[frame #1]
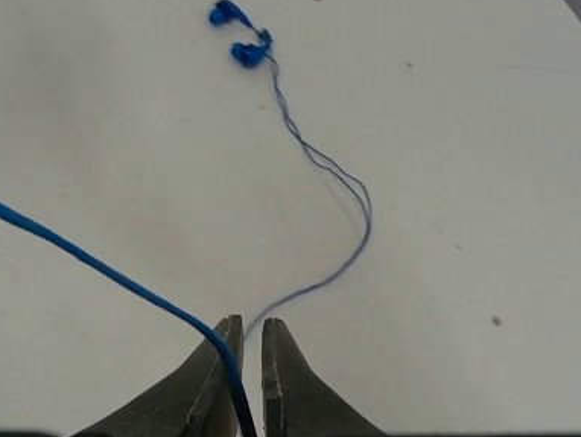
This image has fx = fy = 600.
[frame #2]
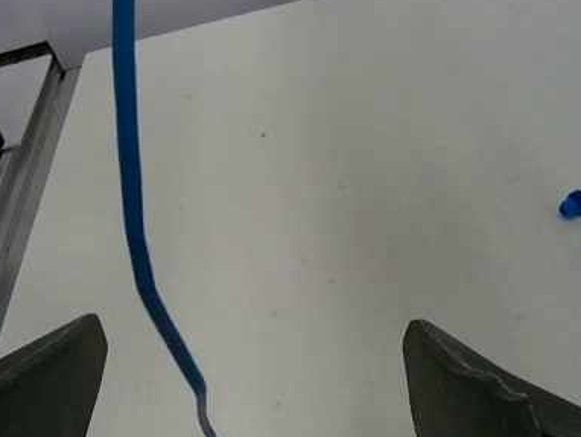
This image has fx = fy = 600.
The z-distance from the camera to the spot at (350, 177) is 47 centimetres.
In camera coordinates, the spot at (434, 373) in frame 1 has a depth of 37 centimetres.
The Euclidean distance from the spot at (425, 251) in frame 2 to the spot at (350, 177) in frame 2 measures 10 centimetres.
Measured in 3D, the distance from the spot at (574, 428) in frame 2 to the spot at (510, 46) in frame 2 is 54 centimetres.
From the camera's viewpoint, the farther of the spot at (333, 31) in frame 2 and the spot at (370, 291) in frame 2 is the spot at (333, 31) in frame 2.
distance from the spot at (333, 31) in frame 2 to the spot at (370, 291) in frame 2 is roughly 35 centimetres
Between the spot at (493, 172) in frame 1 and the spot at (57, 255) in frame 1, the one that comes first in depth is the spot at (57, 255) in frame 1.
